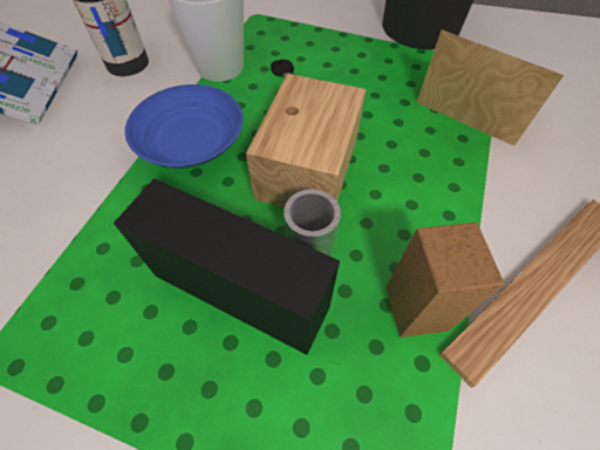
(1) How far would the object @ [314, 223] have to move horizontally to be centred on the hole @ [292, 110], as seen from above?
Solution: 9 centimetres.
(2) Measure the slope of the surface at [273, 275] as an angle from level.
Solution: 0 deg.
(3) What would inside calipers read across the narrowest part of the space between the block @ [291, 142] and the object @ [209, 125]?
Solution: 3 centimetres.
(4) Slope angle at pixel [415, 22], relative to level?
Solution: 88 deg.
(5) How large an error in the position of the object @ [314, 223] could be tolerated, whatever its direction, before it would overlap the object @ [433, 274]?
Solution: 4 centimetres.
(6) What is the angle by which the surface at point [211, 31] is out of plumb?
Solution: 7 deg.
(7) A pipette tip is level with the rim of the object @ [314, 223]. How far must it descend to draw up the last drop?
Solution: 5 centimetres.
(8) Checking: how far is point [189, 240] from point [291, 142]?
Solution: 10 centimetres.
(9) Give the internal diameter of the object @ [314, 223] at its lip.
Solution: 3 centimetres.
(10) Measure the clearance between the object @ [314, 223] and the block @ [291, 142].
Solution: 1 centimetre.
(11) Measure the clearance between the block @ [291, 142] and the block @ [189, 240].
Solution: 5 centimetres.
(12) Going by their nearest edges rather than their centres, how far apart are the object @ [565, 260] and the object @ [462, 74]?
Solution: 7 centimetres.
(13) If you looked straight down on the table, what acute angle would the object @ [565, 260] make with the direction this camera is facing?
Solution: 50 deg.
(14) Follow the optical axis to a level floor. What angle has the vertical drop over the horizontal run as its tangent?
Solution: 58 deg.
